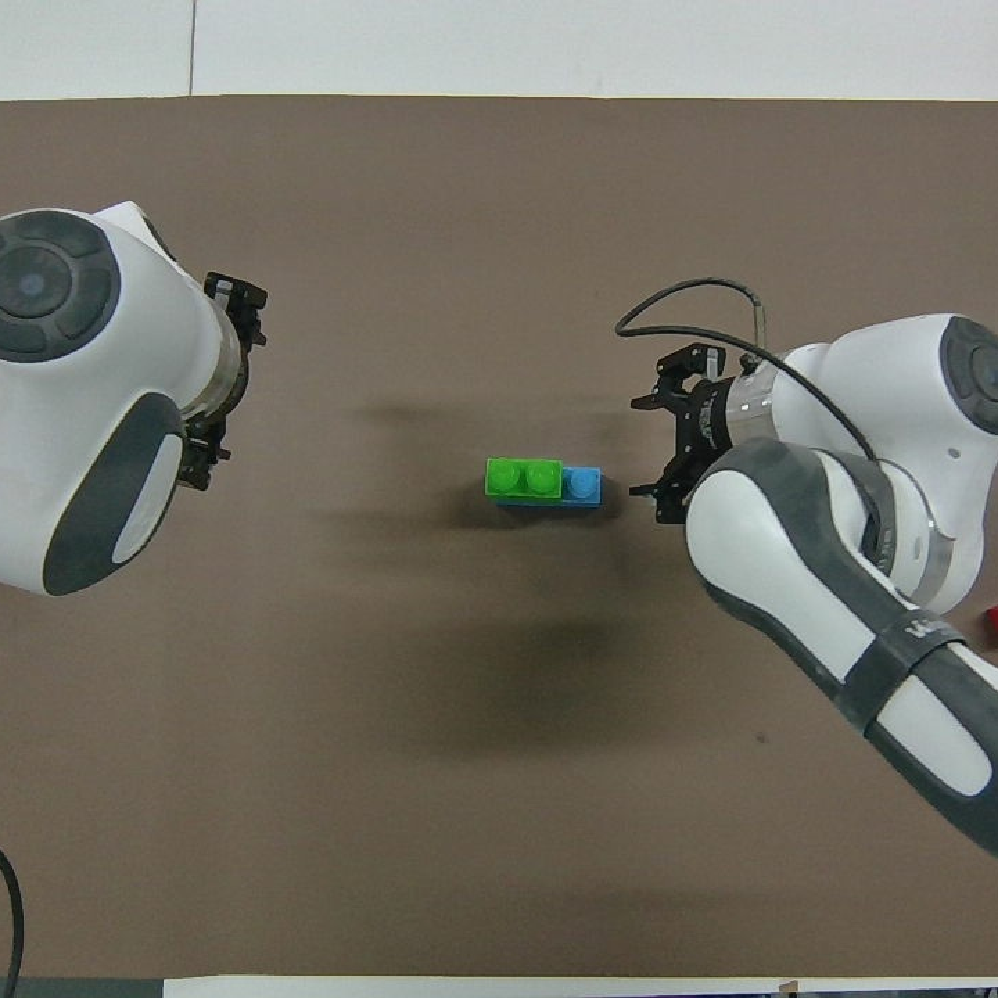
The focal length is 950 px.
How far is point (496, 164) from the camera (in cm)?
89.1
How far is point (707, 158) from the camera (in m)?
0.891
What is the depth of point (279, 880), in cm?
81.7
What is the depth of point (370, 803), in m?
0.830
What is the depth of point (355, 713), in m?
0.840
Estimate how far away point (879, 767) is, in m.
0.834
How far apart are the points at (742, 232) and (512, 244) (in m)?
0.215
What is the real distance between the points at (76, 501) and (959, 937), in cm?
77.1
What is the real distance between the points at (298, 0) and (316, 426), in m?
0.415
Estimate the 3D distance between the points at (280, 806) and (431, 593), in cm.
22.4
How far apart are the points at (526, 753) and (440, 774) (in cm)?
7.8
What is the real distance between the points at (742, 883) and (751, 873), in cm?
1.2
